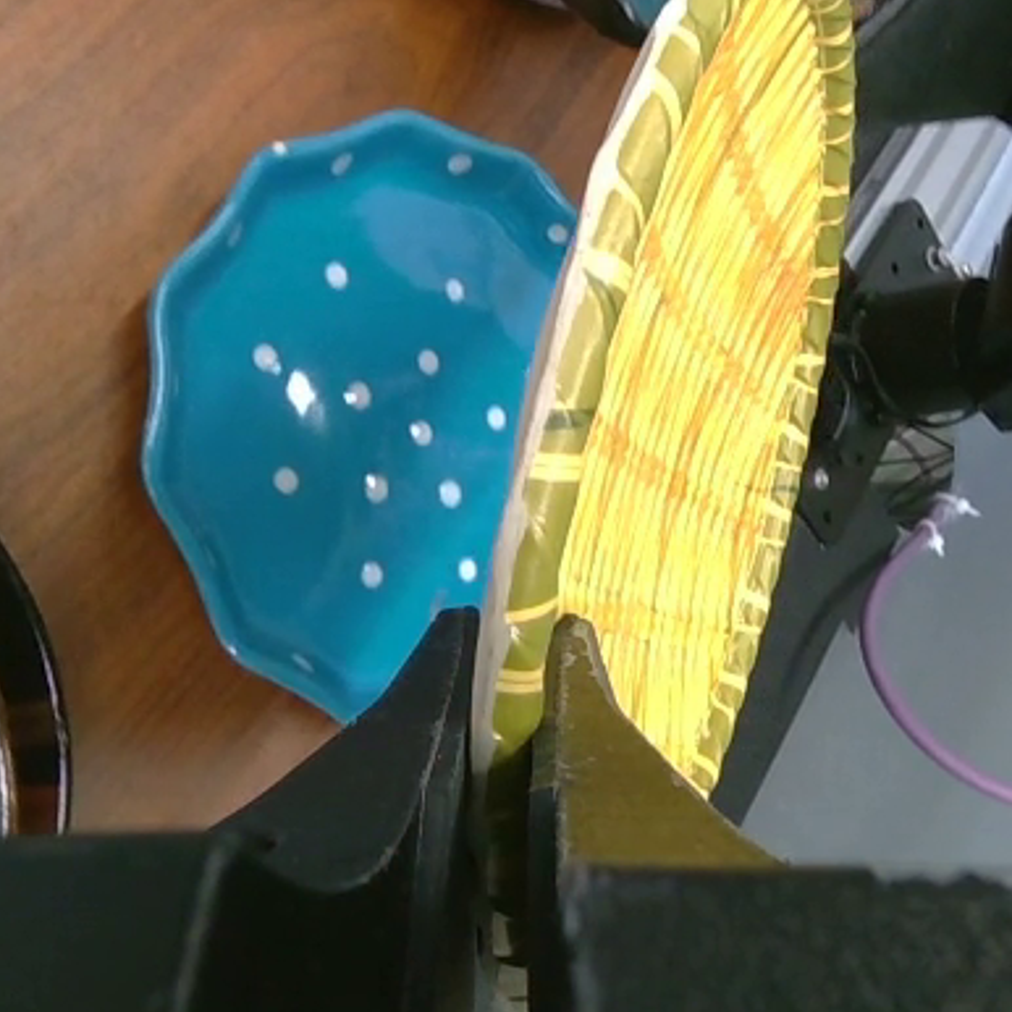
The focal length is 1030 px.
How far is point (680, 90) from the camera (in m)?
0.111
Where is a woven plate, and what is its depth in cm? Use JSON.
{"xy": [688, 326], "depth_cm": 18.4}
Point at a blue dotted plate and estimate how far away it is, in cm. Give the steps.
Position in the image: (342, 331)
Opposite edges: (262, 672), (401, 113)
Size in pixels = sqrt((401 - 262)**2 + (672 - 113)**2) = 576 px
Actual size ~ 17.5 cm
Distance from the camera = focal length * actual size / size in pixels = 1030 * 17.5 / 576 = 31.3 cm
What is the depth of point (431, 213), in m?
0.344
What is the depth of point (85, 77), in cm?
28.2
